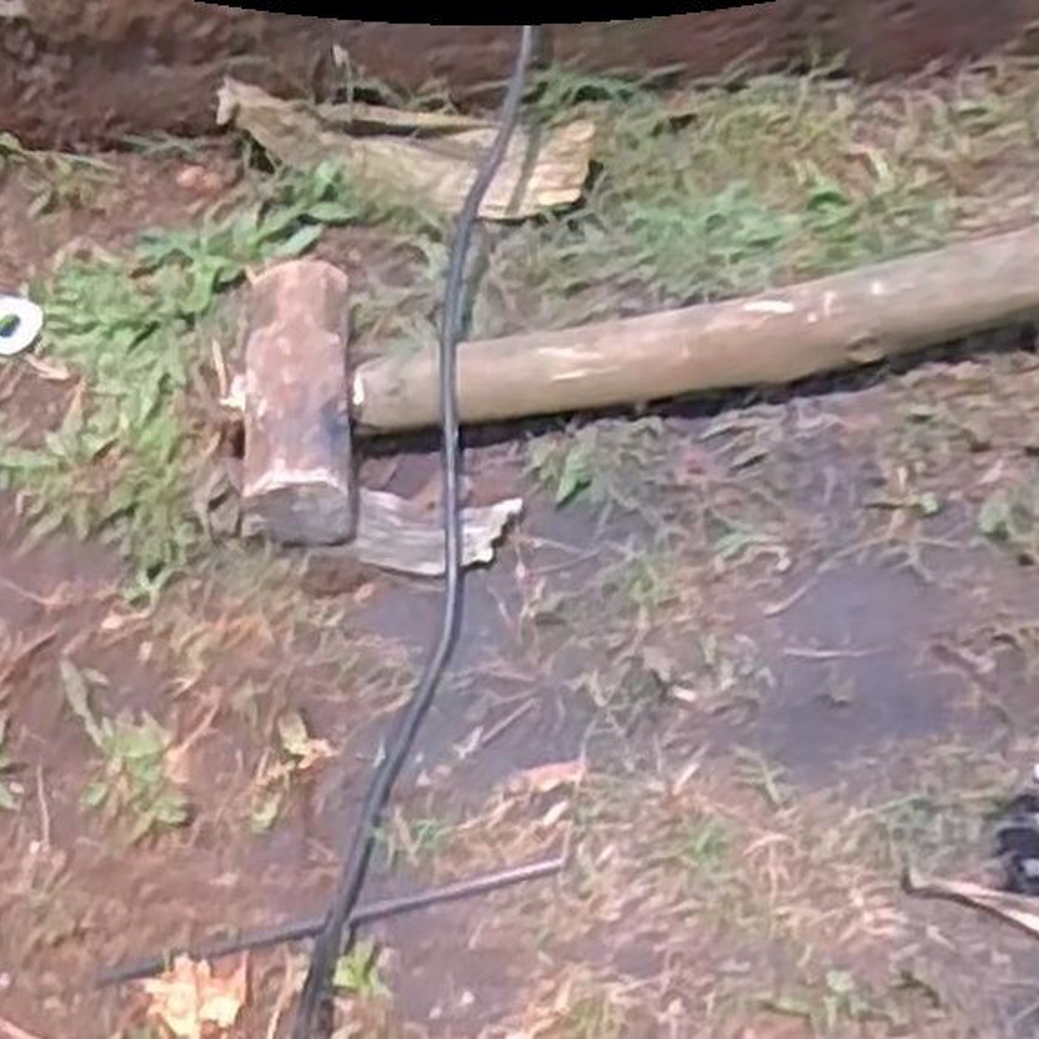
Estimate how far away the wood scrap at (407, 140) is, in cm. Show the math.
Endpoints: (215, 121), (591, 163)
Real size ≈ 20.0 cm
Size in the image = sqrt((591 - 215)^2 + (163 - 121)^2) = 378 px
Focal length ≈ 1390 px
Distance = focal length * real size / size in the image = 1390 * 20.0 / 378 = 73.5 cm
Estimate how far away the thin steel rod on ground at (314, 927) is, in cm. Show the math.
Endpoints: (101, 979), (565, 865)
Real size ≈ 18.6 cm
Size in the image = sqrt((565 - 101)^2 + (979 - 865)^2) = 478 px
Distance = focal length * real size / size in the image = 1390 * 18.6 / 478 = 54.1 cm
